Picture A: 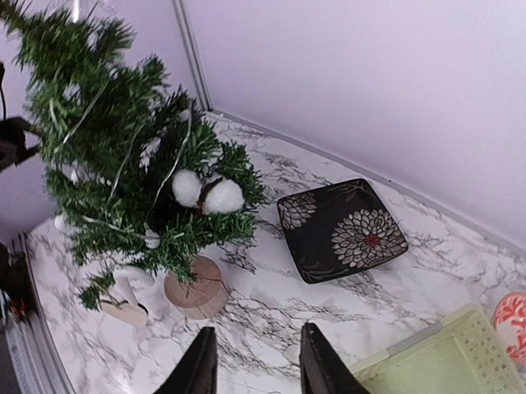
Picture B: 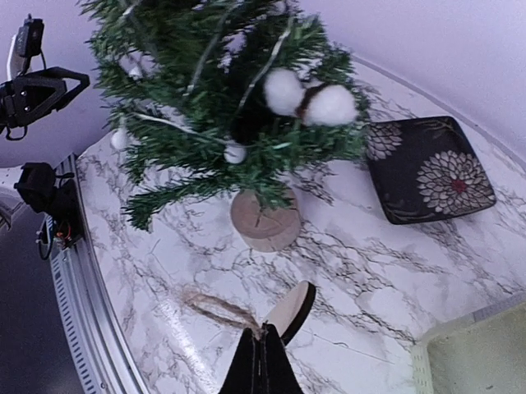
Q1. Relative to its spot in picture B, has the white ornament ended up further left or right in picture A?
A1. left

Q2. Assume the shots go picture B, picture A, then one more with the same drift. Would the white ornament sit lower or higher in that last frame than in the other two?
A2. lower

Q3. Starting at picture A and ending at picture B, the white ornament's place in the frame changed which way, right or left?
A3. right

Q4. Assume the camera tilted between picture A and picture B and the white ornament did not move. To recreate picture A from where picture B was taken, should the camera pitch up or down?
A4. up

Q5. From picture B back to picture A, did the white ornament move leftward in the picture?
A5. yes

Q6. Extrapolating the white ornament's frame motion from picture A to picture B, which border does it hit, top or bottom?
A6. top

